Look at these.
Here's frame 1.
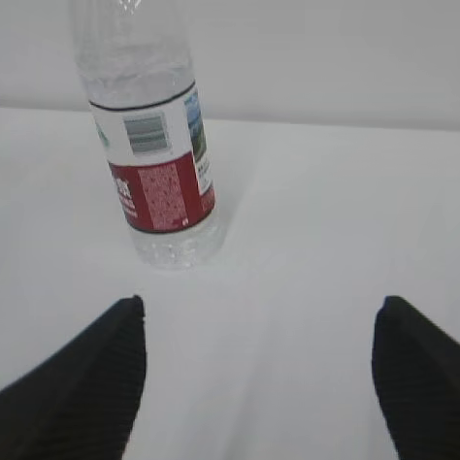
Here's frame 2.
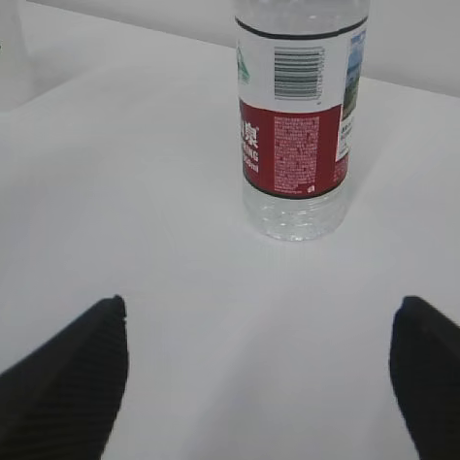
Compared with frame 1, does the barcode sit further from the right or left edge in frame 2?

left

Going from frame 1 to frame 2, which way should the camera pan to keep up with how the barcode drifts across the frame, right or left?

right

